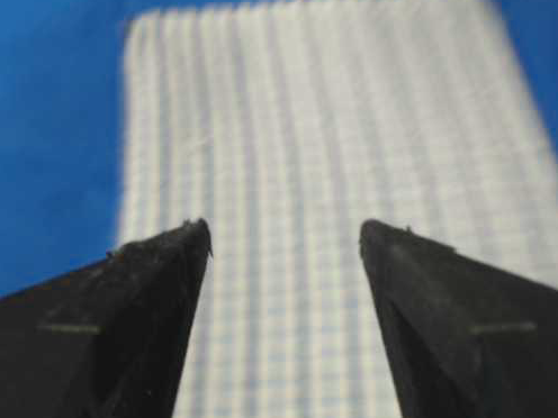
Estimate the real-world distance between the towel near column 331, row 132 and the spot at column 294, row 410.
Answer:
0.180 m
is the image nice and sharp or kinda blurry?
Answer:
pretty blurry overall
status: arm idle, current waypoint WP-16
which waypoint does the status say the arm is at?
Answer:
WP-16
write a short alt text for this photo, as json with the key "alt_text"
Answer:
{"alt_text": "two dark gripper fingers over a pale striped cloth on a blue surface"}
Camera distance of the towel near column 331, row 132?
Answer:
0.460 m
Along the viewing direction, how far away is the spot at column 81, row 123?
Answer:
0.474 m
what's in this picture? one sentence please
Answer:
a light-coloured piece of striped fabric lies on a blue background, with two dark gripper fingers reaching in from the bottom corners.
